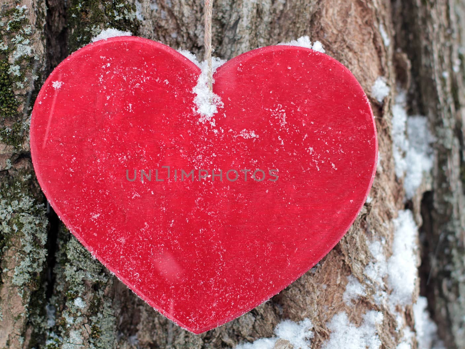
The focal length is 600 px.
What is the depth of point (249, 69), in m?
0.265
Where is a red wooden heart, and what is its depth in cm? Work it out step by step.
Pixel: (215, 211)
Edges: (33, 153), (368, 185)
Size in pixels = sqrt((368 - 33)^2 + (185 - 153)^2) = 337 px
Physical size ≈ 15.0 cm
Depth = focal length * physical size / size in pixels = 600 * 15.0 / 337 = 26.7 cm
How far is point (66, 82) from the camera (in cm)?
26.3
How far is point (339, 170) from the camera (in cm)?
26.9
